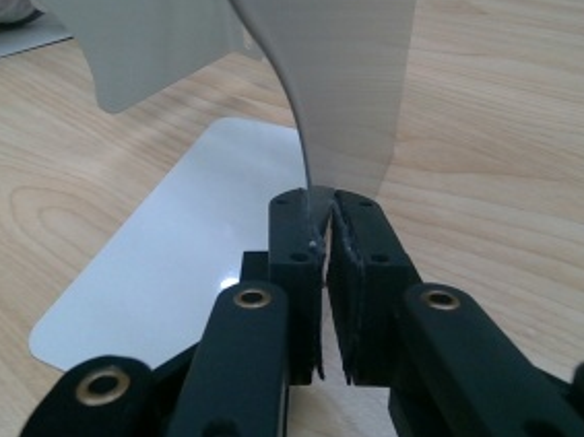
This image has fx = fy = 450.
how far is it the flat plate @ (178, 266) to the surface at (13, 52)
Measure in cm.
They're about 23.0 cm apart.
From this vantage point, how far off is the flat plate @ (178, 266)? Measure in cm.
About 15.8 cm from the camera.
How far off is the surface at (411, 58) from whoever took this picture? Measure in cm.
It's 26.3 cm away.
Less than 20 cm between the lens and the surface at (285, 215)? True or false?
true
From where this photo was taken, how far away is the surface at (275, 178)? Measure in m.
Its depth is about 0.191 m.
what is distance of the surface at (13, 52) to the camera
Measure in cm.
The camera is 28.7 cm from the surface at (13, 52).
